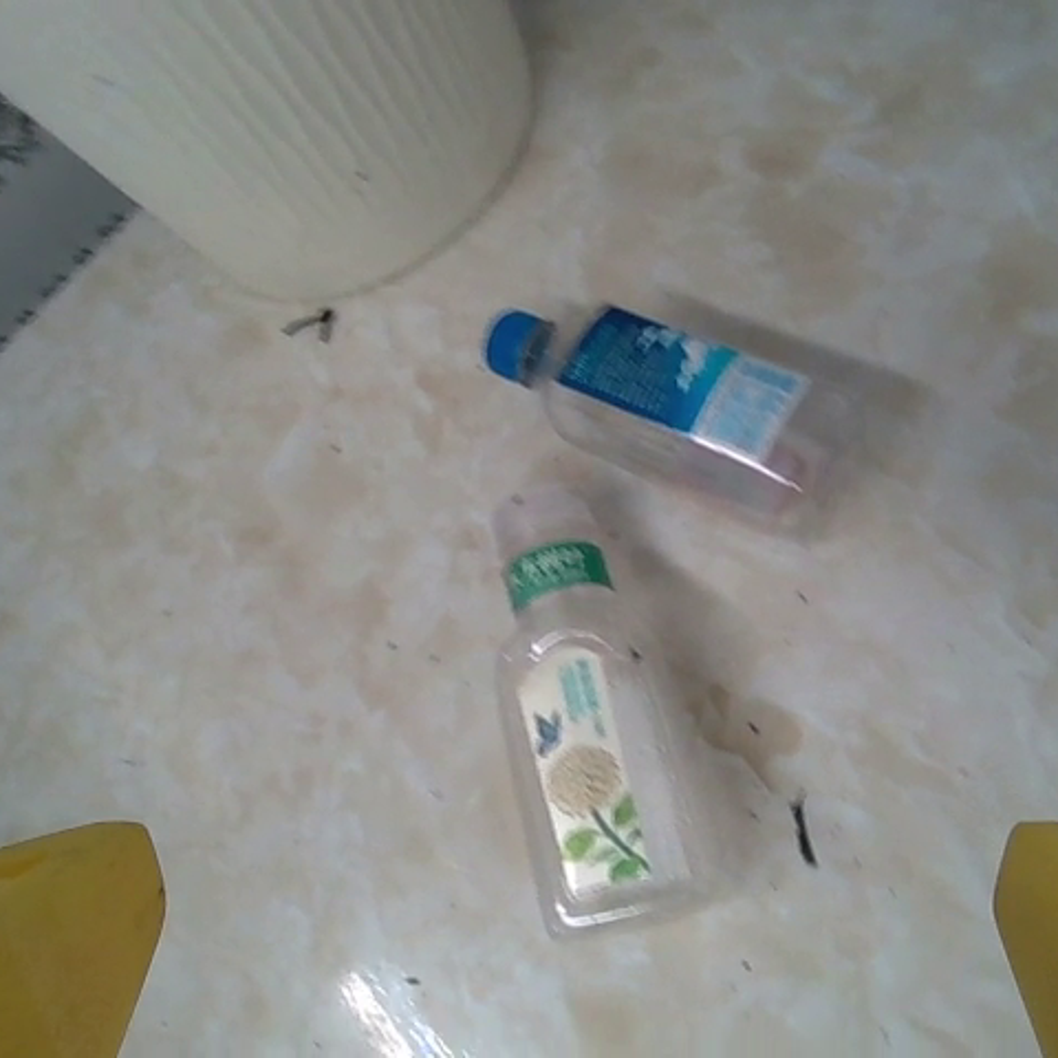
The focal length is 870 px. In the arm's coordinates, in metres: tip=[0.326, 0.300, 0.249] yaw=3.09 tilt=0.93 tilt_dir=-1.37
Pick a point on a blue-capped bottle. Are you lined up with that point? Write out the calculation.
Blue-capped bottle: at (719, 419)
Where the gripper would land if lowered straight down: (795, 916)
Gap right in the image ≈ -0.003 m
Gap up in the image ≈ 0.164 m
Image right, in the arm's axes = (cos(yaw), sin(yaw)) = (cos(3.09), sin(3.09)) = (-0.999, 0.052)
Image up, in the arm's axes = (-sin(yaw), cos(yaw)) = (-0.052, -0.999)
Move = gap right × image right + gap up × image up = -0.003 × (-0.999, 0.052) + 0.164 × (-0.052, -0.999) = (-0.006, -0.164) m
Goal = tip + move = (0.326, 0.300) + (-0.006, -0.164) = (0.320, 0.136) m
Length of the move = √((-0.006)² + (-0.164)²) = 0.164 m
Lined up (within 0.02 m)? 0.164 ≥ 0.02, so no
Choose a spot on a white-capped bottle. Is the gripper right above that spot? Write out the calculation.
White-capped bottle: at (598, 748)
Where the gripper would land if lowered straight down: (795, 916)
Gap right in the image ≈ -0.051 m
Gap up in the image ≈ 0.049 m
Image right, in the arm's axes = (cos(yaw), sin(yaw)) = (cos(3.09), sin(3.09)) = (-0.999, 0.052)
Image up, in the arm's axes = (-sin(yaw), cos(yaw)) = (-0.052, -0.999)
Move = gap right × image right + gap up × image up = -0.051 × (-0.999, 0.052) + 0.049 × (-0.052, -0.999) = (0.048, -0.052) m
Goal = tip + move = (0.326, 0.300) + (0.048, -0.052) = (0.374, 0.248) m
Length of the move = √(0.048² + (-0.052)²) = 0.071 m
Lined up (within 0.02 m)? 0.071 ≥ 0.02, so no
